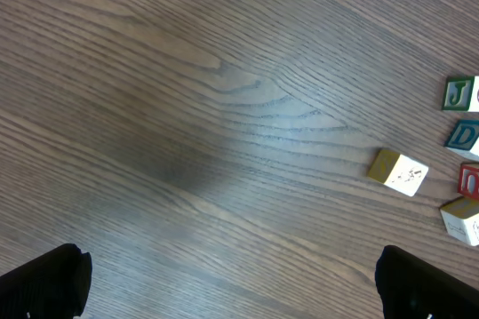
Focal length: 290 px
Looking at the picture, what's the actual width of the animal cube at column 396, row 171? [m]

about 0.029 m

